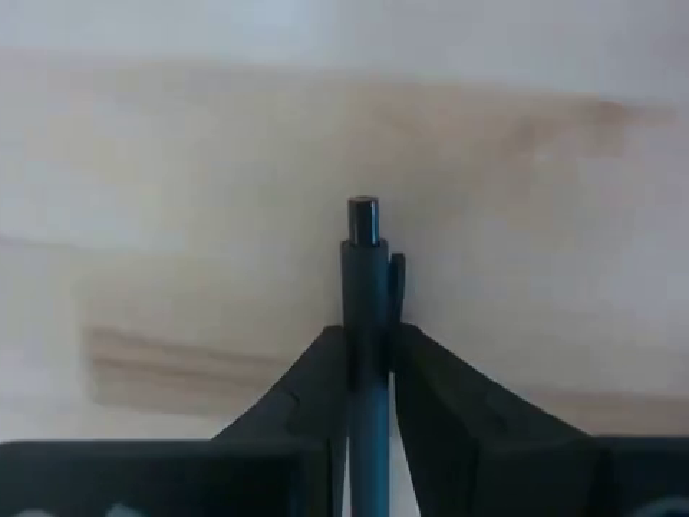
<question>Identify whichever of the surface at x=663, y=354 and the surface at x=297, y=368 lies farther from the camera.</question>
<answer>surface at x=663, y=354</answer>
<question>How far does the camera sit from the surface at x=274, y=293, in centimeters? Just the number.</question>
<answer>11.4</answer>
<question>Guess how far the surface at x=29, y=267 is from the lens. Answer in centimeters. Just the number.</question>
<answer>11.4</answer>
